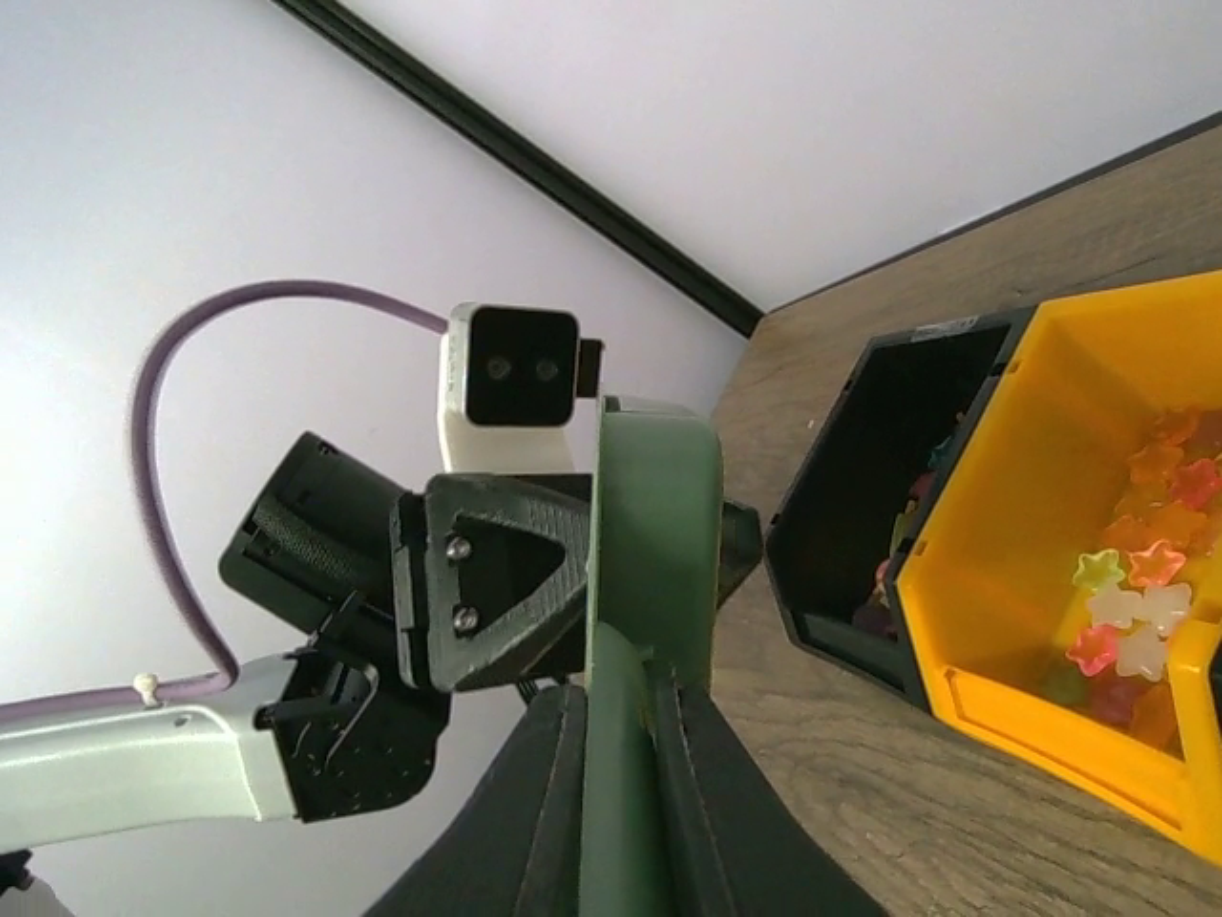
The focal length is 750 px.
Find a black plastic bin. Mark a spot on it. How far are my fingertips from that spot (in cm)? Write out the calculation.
Where the fingertips would meet: pixel (619, 727), depth ≈ 9.5 cm
Black plastic bin: pixel (923, 377), depth ≈ 41.6 cm
Forward = object depth - fingertip depth = 41.6 - 9.5 = 32.1 cm
Right of the fingertips ≈ 17.6 cm
Down from the fingertips ≈ -8.0 cm
Total distance = √(forward² + right² + down²) = √(32.1² + 17.6² + (-8.0)²) = 37.5 cm
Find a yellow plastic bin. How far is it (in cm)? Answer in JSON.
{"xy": [1104, 362], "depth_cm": 31.6}
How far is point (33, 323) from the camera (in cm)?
66.5
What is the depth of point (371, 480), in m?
0.308
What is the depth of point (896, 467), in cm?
42.8
